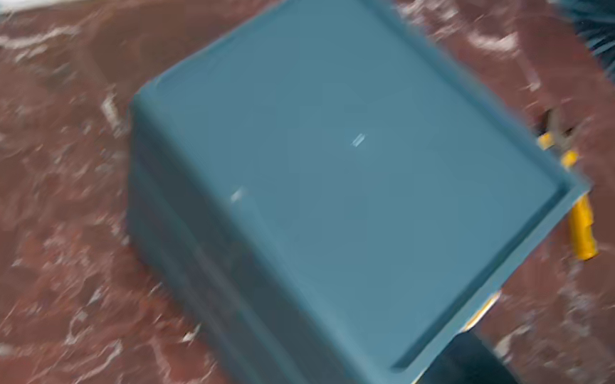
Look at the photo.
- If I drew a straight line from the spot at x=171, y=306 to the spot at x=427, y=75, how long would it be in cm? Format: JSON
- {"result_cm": 27.8}
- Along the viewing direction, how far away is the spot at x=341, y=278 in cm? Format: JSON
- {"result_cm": 26.2}
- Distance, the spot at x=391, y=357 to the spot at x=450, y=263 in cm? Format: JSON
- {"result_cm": 6.3}
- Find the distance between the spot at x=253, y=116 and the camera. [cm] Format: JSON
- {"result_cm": 28.4}
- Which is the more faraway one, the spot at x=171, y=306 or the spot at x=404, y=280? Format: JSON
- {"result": "spot at x=171, y=306"}
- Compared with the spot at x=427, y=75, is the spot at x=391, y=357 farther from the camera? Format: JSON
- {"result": false}
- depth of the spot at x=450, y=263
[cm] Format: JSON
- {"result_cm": 28.9}
